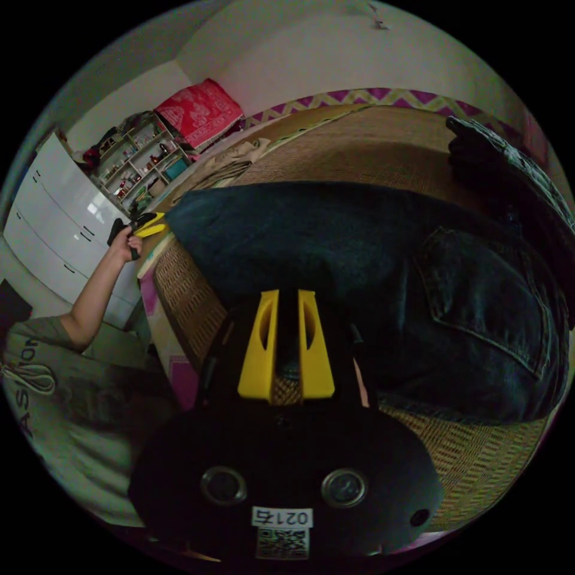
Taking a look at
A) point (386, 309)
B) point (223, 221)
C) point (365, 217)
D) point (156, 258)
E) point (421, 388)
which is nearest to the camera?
point (421, 388)

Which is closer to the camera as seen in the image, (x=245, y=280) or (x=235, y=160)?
(x=245, y=280)

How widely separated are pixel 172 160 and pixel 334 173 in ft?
13.02

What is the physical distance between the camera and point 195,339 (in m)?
0.35

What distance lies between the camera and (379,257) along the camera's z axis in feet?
0.78

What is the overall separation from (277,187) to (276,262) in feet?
0.91

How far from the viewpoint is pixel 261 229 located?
369 millimetres

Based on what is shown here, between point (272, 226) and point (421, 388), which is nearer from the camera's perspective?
point (421, 388)

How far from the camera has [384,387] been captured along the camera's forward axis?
16.7cm

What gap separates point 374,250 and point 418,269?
78 mm

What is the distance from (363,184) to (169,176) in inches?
157.59

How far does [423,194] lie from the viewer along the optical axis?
0.25 m

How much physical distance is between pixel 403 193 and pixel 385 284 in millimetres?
238

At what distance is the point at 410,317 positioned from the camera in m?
0.18

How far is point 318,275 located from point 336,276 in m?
0.03

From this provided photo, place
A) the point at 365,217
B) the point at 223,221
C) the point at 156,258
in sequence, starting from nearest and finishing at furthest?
the point at 365,217 < the point at 223,221 < the point at 156,258

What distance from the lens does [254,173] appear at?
0.58 meters

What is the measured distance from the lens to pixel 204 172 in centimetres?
70.7

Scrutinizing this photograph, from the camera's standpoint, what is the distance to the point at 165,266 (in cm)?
54.8

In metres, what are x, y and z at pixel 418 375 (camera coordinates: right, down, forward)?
(0.158, 0.099, 0.151)

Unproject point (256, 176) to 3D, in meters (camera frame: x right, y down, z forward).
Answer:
(-0.119, -0.452, 0.558)

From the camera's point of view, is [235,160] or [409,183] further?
[235,160]

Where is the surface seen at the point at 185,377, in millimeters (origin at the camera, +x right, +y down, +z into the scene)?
(-234, 195, 320)
